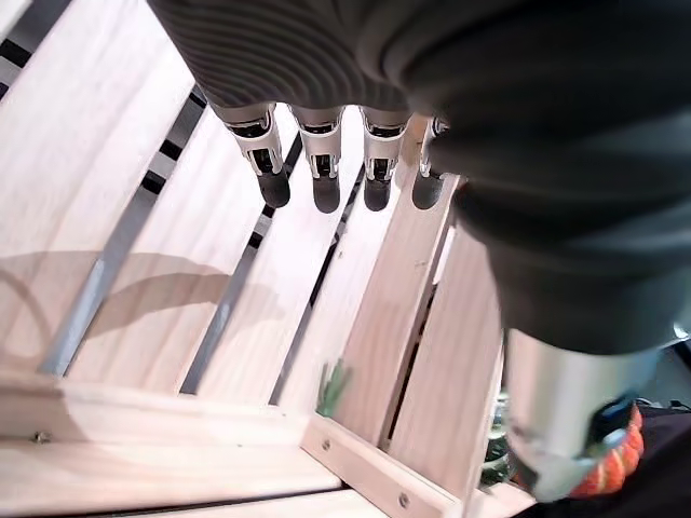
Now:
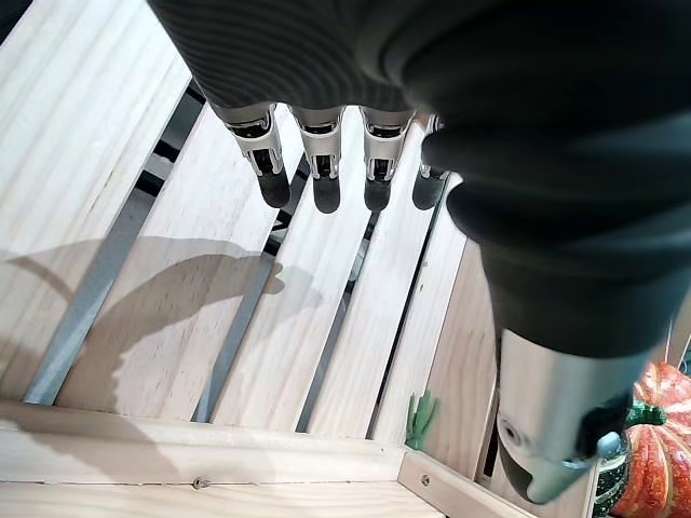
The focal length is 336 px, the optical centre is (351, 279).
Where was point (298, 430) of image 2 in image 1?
[184, 390]
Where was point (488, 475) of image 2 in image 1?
[390, 438]
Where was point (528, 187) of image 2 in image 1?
on the gripper
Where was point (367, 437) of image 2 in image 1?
[271, 403]
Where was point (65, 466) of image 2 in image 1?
out of view
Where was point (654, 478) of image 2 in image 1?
hidden
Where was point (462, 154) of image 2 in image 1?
on the gripper
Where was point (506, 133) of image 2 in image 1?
on the gripper
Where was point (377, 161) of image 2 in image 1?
on the gripper
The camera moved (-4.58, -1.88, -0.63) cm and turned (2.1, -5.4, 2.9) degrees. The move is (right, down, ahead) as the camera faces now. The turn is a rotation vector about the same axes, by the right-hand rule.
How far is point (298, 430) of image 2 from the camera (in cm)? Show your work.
Match in image 1: (184, 390)
Lens distortion: small
Without the rotation = (184, 390) rotated by (-2.1, 5.4, -2.9) degrees = (226, 406)
Shift in x = 226 − 298 = -72 px
Pixels from centre = 226 − 351 = -125 px
Depth = (focal length × move right − pixels from centre × move ahead) / shift = (336 × (-4.58) − (-125) × (-0.63)) / (-72) = (-1538.88 − 78.75) / (-72) = -1617.63 / (-72) = 22.5 cm
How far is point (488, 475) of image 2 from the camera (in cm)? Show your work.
Match in image 1: (390, 438)
Lens distortion: small
Without the rotation = (390, 438) rotated by (-2.1, 5.4, -2.9) degrees = (432, 453)
Shift in x = 432 − 488 = -56 px
Pixels from centre = 432 − 351 = 81 px
Depth = (focal length × move right − pixels from centre × move ahead) / shift = (336 × (-4.58) − 81 × (-0.63)) / (-56) = (-1538.88 − (-51.03)) / (-56) = -1487.85 / (-56) = 26.6 cm
